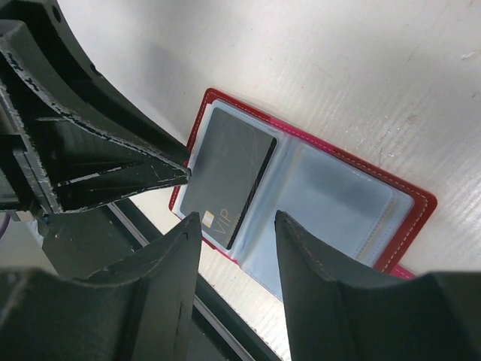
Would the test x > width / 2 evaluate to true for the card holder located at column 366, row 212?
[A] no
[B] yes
[B] yes
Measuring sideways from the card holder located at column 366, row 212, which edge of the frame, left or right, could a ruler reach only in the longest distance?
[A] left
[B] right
[A] left
